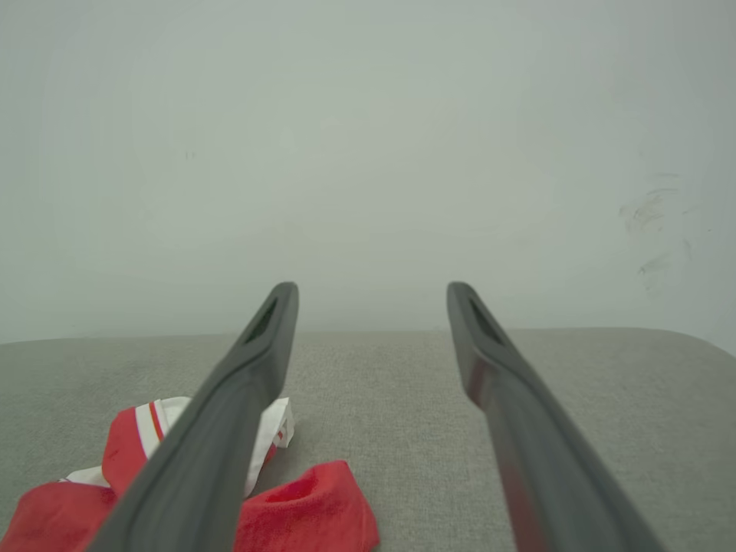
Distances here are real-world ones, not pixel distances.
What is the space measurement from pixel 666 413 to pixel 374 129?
1.669ft

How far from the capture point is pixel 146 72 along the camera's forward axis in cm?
59.7

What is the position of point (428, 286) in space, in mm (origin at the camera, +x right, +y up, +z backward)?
(107, -18, -658)

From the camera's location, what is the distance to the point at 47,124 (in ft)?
2.12

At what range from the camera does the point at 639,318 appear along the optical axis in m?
0.63

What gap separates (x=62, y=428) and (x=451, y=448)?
0.37 m

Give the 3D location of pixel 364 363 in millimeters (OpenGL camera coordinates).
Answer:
(-4, -98, -423)

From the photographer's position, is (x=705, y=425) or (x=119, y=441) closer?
(x=119, y=441)

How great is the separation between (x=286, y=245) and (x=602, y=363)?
1.655 ft

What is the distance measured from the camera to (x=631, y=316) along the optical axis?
63.0 cm

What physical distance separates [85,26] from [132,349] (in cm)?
53.6

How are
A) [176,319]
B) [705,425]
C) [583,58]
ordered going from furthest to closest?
[176,319] → [583,58] → [705,425]

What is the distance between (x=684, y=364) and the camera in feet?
1.27

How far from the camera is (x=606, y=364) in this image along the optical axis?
1.292 ft

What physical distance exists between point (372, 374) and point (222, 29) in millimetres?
563

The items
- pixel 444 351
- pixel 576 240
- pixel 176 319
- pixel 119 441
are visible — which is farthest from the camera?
pixel 176 319

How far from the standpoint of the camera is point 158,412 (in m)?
0.27

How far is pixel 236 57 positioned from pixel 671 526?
73.0 centimetres

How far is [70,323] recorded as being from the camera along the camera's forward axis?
79.4cm

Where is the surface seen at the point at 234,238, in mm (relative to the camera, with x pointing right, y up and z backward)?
(-242, 68, -675)

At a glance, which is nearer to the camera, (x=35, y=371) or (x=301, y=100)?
(x=35, y=371)

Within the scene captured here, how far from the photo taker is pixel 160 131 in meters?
0.63
